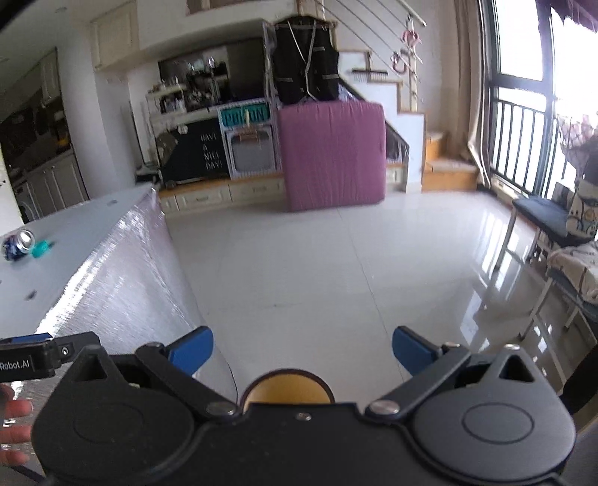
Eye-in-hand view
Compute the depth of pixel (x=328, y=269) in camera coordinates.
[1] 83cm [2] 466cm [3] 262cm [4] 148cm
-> [4] 148cm
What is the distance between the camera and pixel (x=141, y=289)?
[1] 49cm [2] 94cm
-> [1] 49cm
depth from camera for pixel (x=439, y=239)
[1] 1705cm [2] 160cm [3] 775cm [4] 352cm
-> [2] 160cm
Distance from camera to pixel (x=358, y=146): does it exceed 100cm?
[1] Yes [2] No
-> [1] Yes
